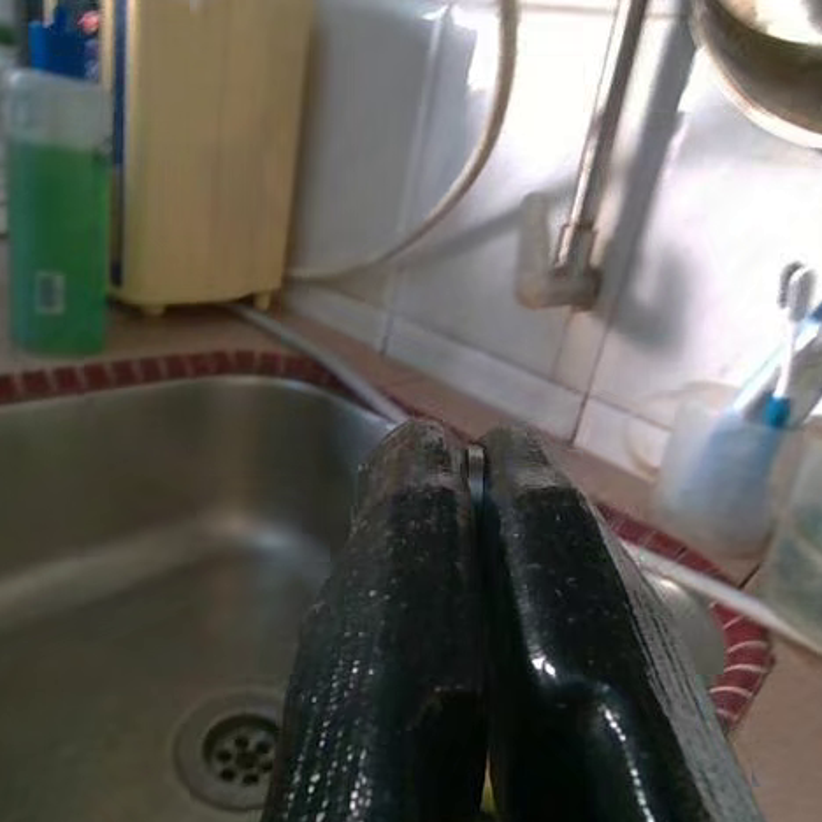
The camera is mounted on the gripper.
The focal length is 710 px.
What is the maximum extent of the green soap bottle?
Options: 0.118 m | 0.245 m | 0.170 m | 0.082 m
0.170 m
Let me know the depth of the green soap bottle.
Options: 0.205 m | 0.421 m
0.421 m
